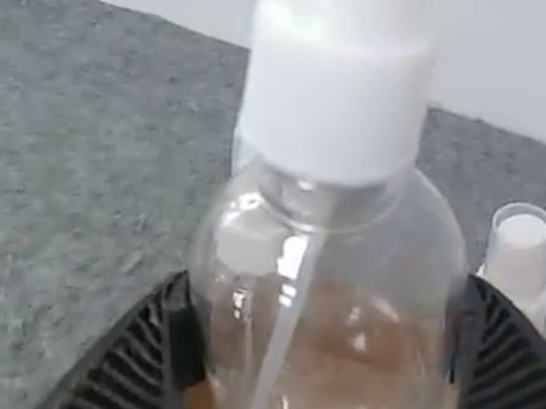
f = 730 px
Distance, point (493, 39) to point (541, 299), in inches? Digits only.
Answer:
10.2
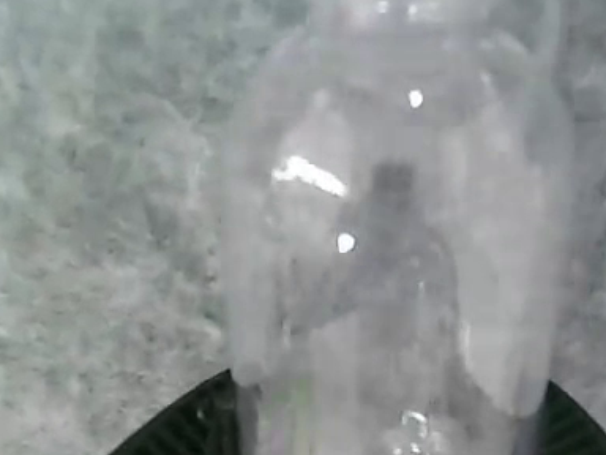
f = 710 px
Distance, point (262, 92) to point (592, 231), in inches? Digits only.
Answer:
2.1
